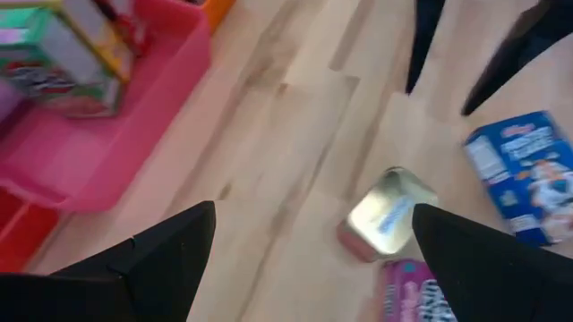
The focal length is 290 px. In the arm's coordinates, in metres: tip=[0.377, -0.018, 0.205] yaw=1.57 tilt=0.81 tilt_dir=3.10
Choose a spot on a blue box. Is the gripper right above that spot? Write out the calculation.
Blue box: at (517, 148)
Spot straight below the gripper: (292, 270)
Gap right in the image: about 0.221 m
Gap up in the image: about 0.107 m
Image right, in the arm's axes = (cos(yaw), sin(yaw)) = (cos(1.57), sin(1.57)) = (0.001, 1.000)
Image up, in the arm's axes = (-sin(yaw), cos(yaw)) = (-1.000, 0.001)
Move = gap right * image right + gap up * image up = 0.221 * (0.001, 1.000) + 0.107 * (-1.000, 0.001) = (-0.107, 0.221) m
New position = tip + move = (0.377, -0.018) + (-0.107, 0.221) = (0.270, 0.203) m
Length of the move = sqrt((-0.107)^2 + 0.221^2) = 0.246 m
Lined up (within 0.02 m)? 0.246 >= 0.02, so no
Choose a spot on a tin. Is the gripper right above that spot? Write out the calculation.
Tin: at (374, 233)
Spot straight below the gripper: (292, 270)
Gap right in the image: about 0.059 m
Gap up in the image: about 0.019 m
Image right, in the arm's axes = (cos(yaw), sin(yaw)) = (cos(1.57), sin(1.57)) = (0.001, 1.000)
Image up, in the arm's axes = (-sin(yaw), cos(yaw)) = (-1.000, 0.001)
Move = gap right * image right + gap up * image up = 0.059 * (0.001, 1.000) + 0.019 * (-1.000, 0.001) = (-0.019, 0.059) m
New position = tip + move = (0.377, -0.018) + (-0.019, 0.059) = (0.358, 0.041) m
Length of the move = sqrt((-0.019)^2 + 0.059^2) = 0.062 m
Lined up (within 0.02 m)? 0.062 >= 0.02, so no
